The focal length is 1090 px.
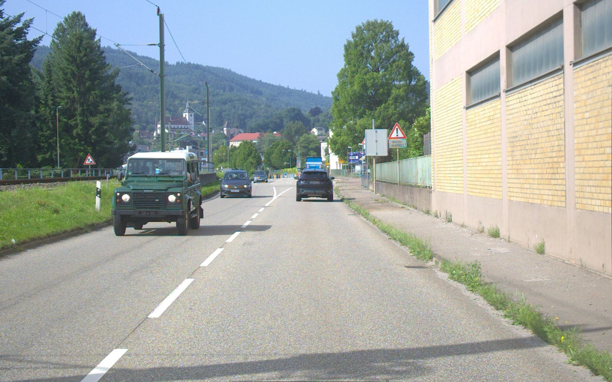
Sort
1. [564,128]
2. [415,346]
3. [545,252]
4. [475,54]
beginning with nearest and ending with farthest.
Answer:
[415,346]
[564,128]
[545,252]
[475,54]

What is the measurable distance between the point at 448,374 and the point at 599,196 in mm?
7288

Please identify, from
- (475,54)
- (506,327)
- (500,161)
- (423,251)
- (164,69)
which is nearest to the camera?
(506,327)

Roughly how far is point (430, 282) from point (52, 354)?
274 inches

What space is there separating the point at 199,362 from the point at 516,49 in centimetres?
1369

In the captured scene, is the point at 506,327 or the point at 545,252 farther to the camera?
the point at 545,252

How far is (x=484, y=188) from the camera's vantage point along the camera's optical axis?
25211mm

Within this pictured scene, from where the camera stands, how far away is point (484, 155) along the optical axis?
82.5 ft

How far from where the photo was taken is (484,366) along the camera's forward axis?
866cm

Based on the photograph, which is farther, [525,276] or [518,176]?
[518,176]

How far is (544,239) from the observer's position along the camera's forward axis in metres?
18.5

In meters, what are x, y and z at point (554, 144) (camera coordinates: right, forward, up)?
(4.04, 17.63, 0.68)

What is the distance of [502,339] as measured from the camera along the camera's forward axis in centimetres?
991

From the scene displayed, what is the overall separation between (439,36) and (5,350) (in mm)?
25489

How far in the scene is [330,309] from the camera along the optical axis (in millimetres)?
11993

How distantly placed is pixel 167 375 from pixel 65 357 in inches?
45.5

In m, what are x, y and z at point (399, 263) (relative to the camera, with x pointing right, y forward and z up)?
(1.56, 17.92, -1.24)

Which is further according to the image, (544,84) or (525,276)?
(544,84)

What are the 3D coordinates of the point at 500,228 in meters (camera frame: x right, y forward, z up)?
(4.03, 22.35, -0.84)

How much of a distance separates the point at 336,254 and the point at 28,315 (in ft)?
29.1

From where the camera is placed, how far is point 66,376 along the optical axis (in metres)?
8.16

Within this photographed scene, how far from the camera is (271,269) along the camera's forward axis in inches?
660

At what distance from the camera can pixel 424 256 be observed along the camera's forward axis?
19.3 metres
